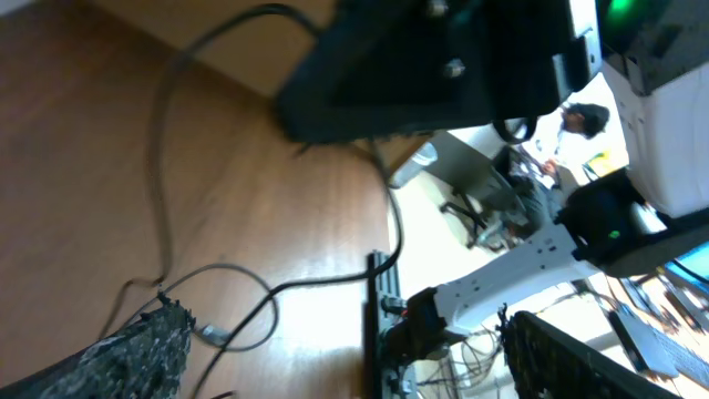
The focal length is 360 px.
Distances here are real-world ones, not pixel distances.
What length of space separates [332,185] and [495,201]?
3.310 metres

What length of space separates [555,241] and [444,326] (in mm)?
181

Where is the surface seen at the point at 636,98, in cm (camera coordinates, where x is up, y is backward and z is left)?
(6.8, -23.8, -18.8)

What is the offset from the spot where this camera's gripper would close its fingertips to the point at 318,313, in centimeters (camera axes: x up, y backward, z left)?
(-15.1, -49.5, 6.0)

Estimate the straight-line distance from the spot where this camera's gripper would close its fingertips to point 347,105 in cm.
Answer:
6.5

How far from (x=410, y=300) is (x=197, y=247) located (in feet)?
1.091

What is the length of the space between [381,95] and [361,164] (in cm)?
84.4

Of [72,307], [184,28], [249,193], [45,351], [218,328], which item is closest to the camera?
[45,351]

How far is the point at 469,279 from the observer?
19.07 inches

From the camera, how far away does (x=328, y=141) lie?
0.110 m

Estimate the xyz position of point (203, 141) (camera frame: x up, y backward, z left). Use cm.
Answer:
(11.4, -69.1, 29.3)

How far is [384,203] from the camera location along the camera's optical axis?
905 millimetres

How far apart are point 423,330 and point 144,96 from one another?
0.650m

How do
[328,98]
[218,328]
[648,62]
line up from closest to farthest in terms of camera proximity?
[328,98]
[648,62]
[218,328]

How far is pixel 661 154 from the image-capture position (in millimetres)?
277

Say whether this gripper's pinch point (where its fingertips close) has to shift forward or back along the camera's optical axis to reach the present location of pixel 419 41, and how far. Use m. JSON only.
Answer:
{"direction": "forward", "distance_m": 0.024}

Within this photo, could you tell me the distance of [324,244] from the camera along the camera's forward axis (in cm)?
69.4

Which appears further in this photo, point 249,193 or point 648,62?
point 249,193

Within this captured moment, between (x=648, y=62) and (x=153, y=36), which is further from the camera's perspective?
(x=153, y=36)

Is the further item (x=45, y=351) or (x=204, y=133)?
(x=204, y=133)

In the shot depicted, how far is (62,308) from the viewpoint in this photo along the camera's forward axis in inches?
15.86

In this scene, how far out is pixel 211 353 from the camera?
0.459 m

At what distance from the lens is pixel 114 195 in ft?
1.708

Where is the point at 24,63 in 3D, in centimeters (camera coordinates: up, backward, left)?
(22.2, -58.0, 53.8)

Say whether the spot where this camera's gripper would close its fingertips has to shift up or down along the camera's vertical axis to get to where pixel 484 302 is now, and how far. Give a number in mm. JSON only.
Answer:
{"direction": "down", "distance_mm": 95}

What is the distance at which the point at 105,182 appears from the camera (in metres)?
0.527
